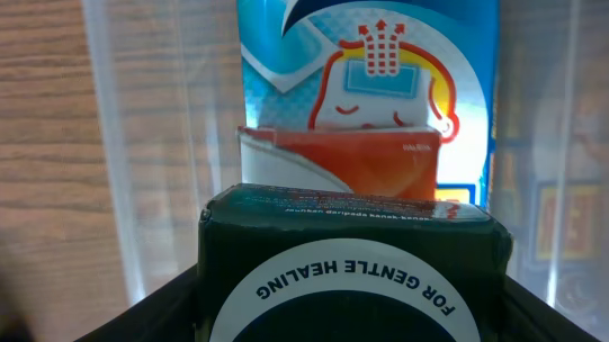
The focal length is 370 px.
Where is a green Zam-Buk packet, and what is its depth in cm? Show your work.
Location: (345, 276)
Endpoints: (199, 271), (502, 277)
Size in pixels = √((502 - 199)² + (277 - 271)²) = 303 px
Actual size ≈ 5.9 cm
Distance from the camera = focal length · actual size / size in pixels = 370 · 5.9 / 303 = 7.2 cm
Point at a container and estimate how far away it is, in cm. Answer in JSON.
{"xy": [600, 10], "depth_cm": 17.3}
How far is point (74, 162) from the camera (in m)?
0.191
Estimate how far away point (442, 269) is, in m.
0.069
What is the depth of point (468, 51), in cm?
14.4
